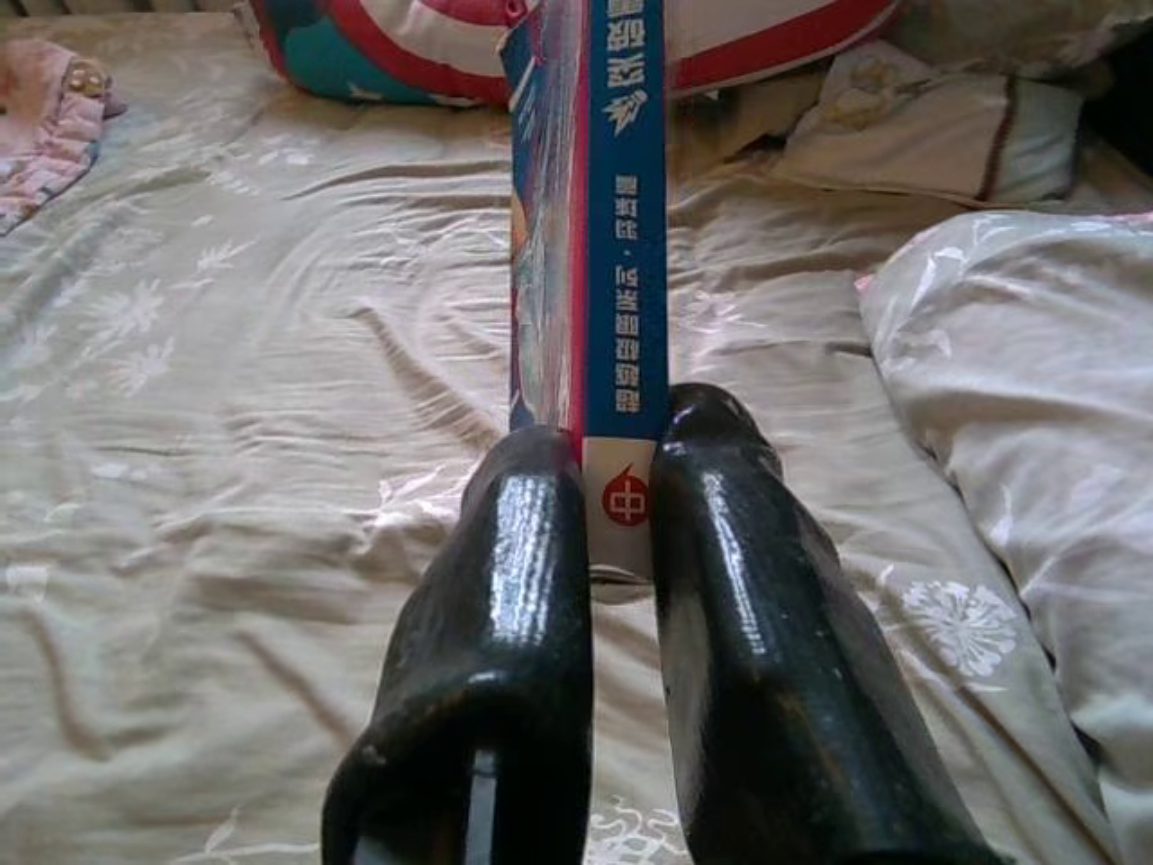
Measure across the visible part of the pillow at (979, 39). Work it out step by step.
Real size ≈ 23.9 cm
Endpoints: (890, 39), (1123, 39)
Apparent size = 1123 - 890 = 233 px
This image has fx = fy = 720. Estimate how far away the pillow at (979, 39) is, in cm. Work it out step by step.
Distance = focal length * real size / apparent size = 720 * 23.9 / 233 = 73.9 cm
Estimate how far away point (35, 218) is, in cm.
81.5
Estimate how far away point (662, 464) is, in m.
0.082
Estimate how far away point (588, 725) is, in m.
0.063
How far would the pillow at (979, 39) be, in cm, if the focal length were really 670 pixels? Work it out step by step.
Distance = focal length * real size / apparent size = 670 * 23.9 / 233 = 68.7 cm
